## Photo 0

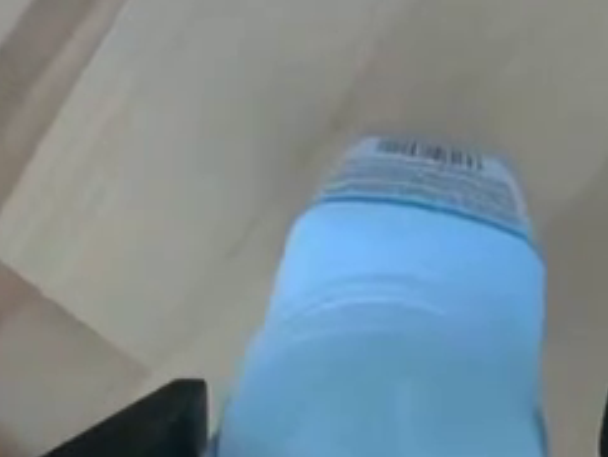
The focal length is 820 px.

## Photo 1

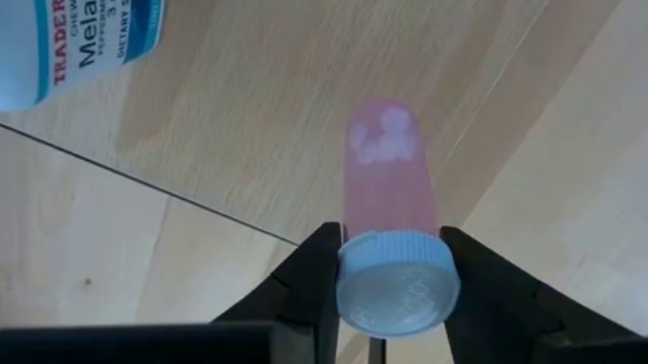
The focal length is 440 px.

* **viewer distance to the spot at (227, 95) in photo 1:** 6 in.
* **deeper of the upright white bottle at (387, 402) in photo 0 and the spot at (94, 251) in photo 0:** The spot at (94, 251) in photo 0.
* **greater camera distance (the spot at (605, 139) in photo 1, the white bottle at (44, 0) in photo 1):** The spot at (605, 139) in photo 1.
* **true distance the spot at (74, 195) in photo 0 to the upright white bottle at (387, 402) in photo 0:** 5 in.
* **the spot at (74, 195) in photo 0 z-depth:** 7 in.
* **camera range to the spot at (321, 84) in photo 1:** 6 in.
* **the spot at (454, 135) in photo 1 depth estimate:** 6 in.
